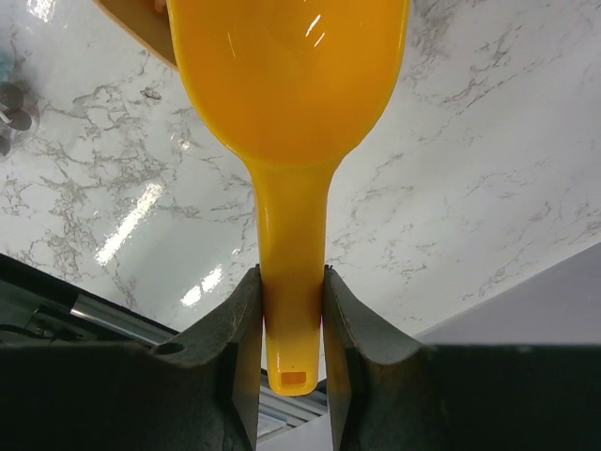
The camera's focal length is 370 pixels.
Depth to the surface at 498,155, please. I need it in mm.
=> 264
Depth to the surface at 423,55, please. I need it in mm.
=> 219
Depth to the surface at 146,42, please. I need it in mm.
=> 176
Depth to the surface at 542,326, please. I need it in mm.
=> 381
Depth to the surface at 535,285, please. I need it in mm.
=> 364
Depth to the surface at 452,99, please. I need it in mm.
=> 237
